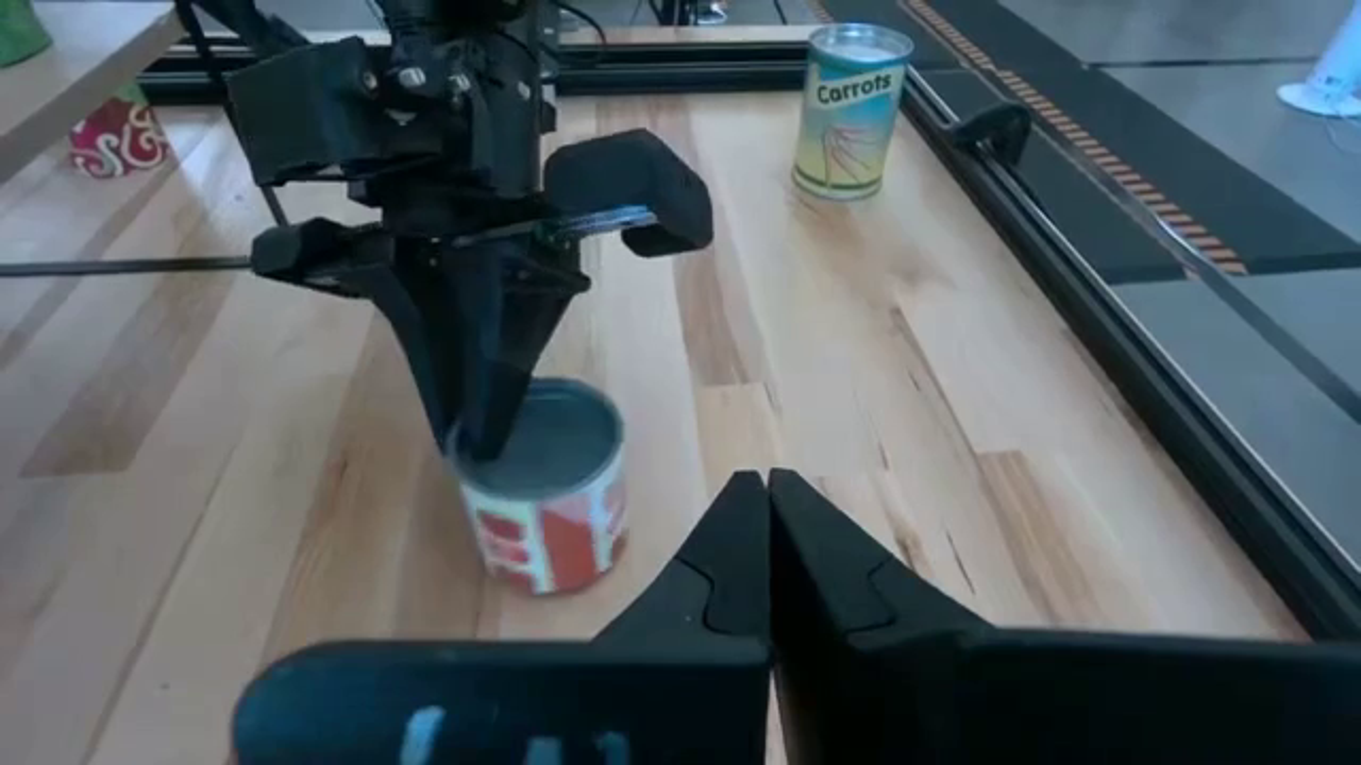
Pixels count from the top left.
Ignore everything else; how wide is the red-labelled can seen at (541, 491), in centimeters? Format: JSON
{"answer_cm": 5.7}

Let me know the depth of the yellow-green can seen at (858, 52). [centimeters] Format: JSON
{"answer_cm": 44.4}

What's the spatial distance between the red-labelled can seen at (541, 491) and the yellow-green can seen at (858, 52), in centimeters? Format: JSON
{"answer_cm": 36.5}

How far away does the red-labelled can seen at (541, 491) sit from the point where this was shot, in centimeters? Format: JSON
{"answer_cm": 23.9}

